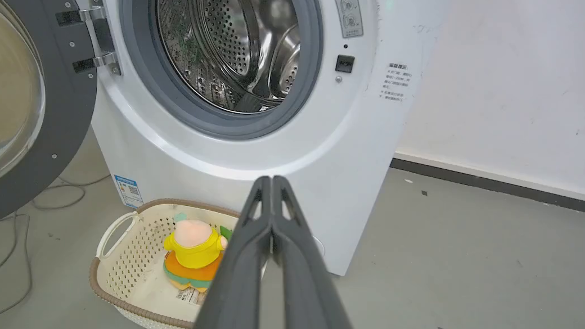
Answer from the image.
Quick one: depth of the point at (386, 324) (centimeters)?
Looks like 58.2 cm.
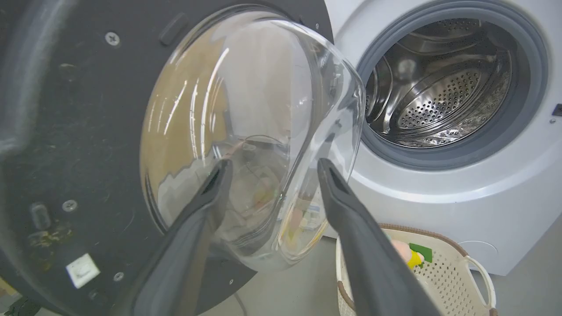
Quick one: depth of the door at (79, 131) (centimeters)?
Looks like 13.2 cm.
